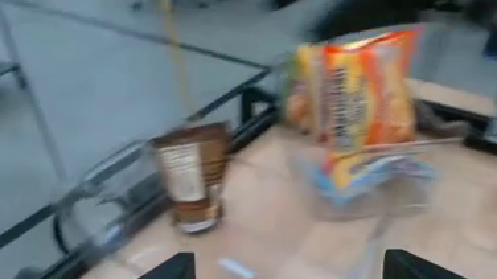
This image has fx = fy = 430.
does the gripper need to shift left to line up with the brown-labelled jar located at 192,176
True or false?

true

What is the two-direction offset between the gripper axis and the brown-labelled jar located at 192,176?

left 6.5 cm, down 7.7 cm

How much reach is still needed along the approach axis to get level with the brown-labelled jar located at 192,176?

approximately 30.3 cm

